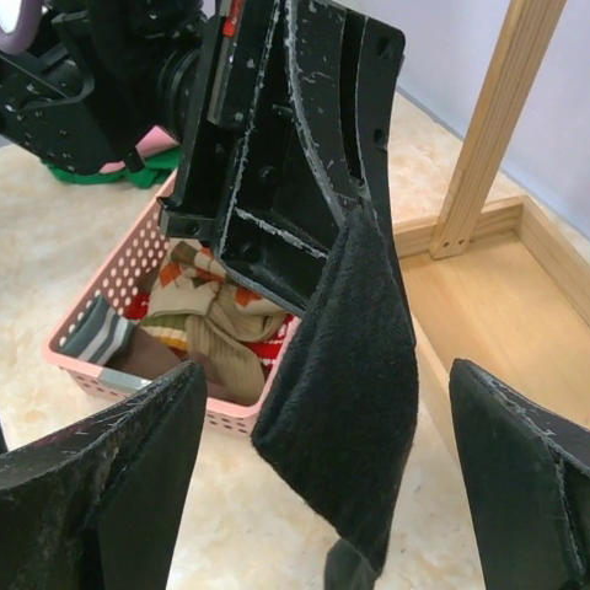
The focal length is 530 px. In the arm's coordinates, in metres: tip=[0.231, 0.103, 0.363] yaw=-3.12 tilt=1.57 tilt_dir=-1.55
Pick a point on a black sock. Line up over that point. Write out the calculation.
Black sock: pixel (332, 436)
Spot straight below the gripper: (327, 371)
Error right in the image ~ 0.002 m
Error up in the image ~ -0.016 m
Image right, in the arm's axes = (cos(yaw), sin(yaw)) = (cos(-3.12), sin(-3.12)) = (-1.000, -0.022)
Image up, in the arm's axes = (-sin(yaw), cos(yaw)) = (0.022, -1.000)
Move = error right * image right + error up * image up = 0.002 * (-1.000, -0.022) + (-0.016) * (0.022, -1.000) = (-0.002, 0.016) m
Target = tip + move = (0.231, 0.103) + (-0.002, 0.016) = (0.229, 0.119) m
Distance to move = sqrt((-0.002)**2 + 0.016**2) = 0.016 m
Lined up already (within 0.02 m)? 0.016 < 0.02, so yes
